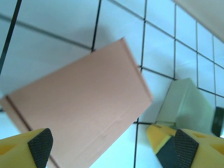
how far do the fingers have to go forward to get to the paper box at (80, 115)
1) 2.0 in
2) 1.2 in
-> 1)
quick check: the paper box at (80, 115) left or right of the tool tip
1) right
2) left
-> 2)
